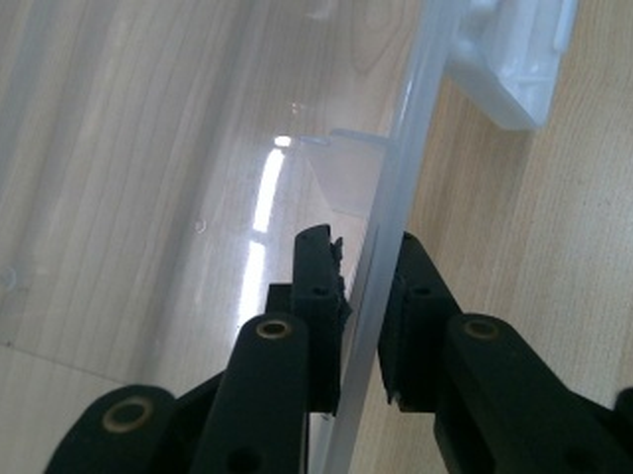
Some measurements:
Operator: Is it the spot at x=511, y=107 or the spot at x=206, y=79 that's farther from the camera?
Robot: spot at x=206, y=79
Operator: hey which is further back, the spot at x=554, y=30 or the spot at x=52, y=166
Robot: spot at x=52, y=166
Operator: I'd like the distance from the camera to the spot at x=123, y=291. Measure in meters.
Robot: 0.184
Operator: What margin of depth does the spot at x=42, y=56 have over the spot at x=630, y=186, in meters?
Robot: 0.026
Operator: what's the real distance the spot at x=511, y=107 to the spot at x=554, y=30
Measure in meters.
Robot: 0.026
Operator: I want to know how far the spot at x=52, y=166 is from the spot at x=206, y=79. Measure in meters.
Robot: 0.080
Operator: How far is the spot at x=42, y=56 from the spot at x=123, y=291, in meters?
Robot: 0.117
